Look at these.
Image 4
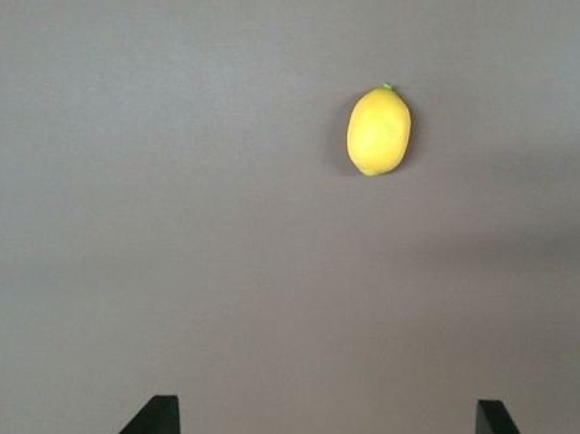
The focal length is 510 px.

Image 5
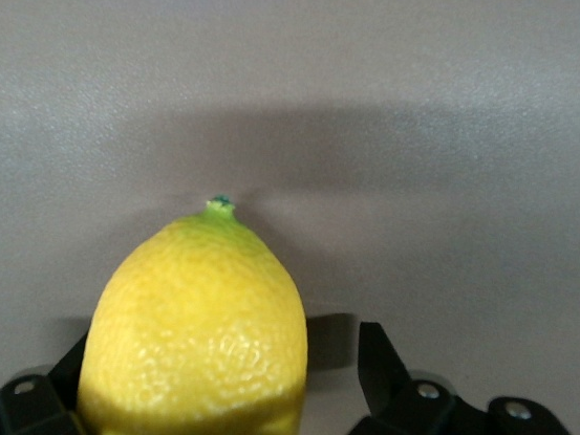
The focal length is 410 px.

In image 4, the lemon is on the right.
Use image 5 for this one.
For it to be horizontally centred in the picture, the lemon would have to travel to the right.
